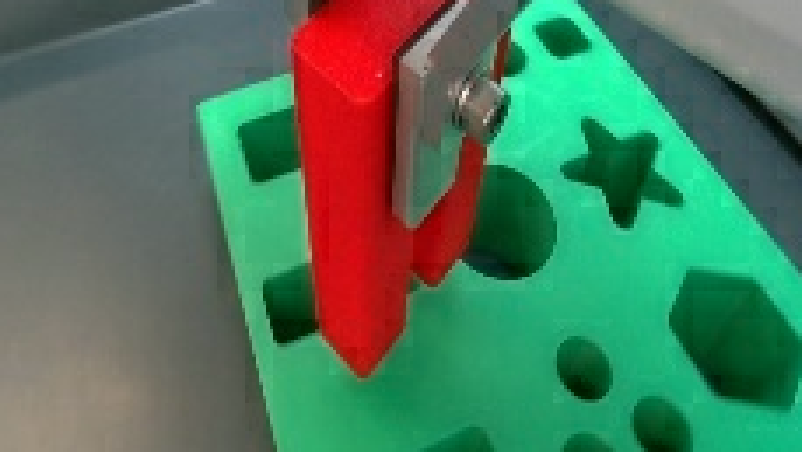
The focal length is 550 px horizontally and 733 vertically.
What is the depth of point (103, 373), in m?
0.267
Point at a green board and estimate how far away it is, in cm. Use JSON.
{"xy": [607, 383], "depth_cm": 21.4}
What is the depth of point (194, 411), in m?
0.258
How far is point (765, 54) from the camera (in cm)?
6.1
